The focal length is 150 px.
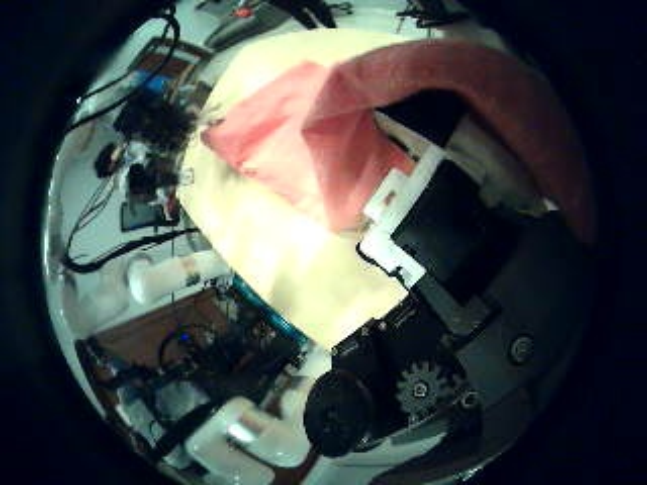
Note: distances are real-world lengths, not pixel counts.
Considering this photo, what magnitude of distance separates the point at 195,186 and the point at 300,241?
48.4 cm

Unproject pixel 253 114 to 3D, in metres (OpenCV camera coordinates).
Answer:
(-0.133, -0.257, 0.244)

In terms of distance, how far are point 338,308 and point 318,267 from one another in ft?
0.305

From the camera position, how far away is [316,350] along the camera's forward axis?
0.339 metres

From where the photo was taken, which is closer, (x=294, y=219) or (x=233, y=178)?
(x=294, y=219)

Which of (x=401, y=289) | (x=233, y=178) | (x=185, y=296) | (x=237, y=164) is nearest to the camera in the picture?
(x=401, y=289)

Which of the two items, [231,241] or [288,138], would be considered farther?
[231,241]

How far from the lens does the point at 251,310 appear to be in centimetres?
47.9

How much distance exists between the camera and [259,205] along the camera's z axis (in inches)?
13.00

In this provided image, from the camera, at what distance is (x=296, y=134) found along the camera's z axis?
9.68 inches

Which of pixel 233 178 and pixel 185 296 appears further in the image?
pixel 185 296

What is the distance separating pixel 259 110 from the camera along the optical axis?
24.1cm

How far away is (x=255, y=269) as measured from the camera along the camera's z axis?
0.366 meters

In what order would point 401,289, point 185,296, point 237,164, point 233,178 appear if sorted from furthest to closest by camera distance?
point 185,296
point 233,178
point 237,164
point 401,289

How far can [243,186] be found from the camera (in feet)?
1.126

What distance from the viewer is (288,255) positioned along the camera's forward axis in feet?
1.045

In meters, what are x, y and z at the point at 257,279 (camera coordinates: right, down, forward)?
(-0.154, 0.107, 0.369)

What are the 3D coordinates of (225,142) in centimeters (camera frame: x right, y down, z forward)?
(-20.3, -21.0, 26.6)

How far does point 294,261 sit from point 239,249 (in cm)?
17.3

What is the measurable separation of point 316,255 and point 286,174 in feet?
0.528

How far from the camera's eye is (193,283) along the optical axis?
35.9 centimetres

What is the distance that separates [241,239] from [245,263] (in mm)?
65

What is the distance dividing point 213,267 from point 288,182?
0.365 metres
